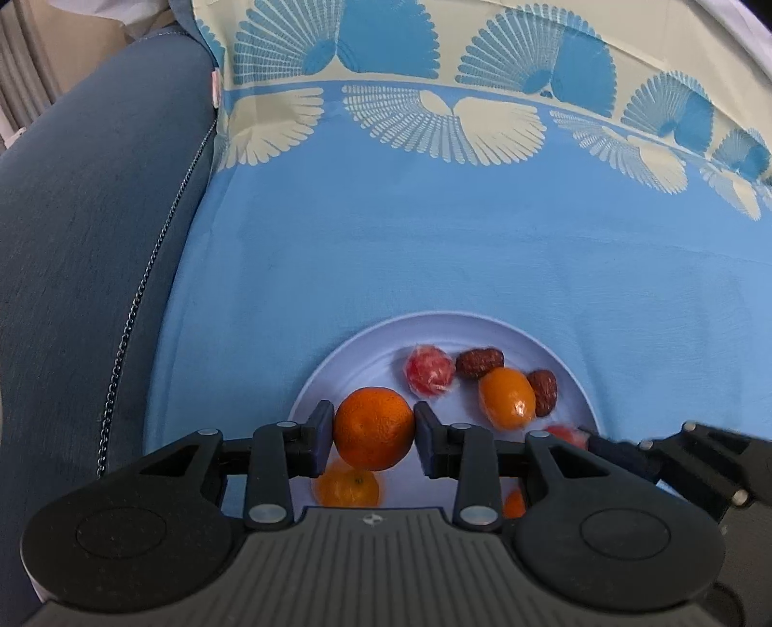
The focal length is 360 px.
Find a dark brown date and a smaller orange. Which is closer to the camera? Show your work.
Dark brown date: pixel (480, 363), depth ≈ 22.4 cm
Smaller orange: pixel (349, 490), depth ≈ 16.7 cm
Comparison: 16.7 < 22.4
Answer: smaller orange
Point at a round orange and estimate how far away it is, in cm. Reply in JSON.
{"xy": [374, 434], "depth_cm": 12.6}
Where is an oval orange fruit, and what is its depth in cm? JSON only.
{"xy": [507, 398], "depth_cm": 20.4}
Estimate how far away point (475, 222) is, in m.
0.32
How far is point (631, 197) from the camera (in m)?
0.35
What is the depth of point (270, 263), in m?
0.29
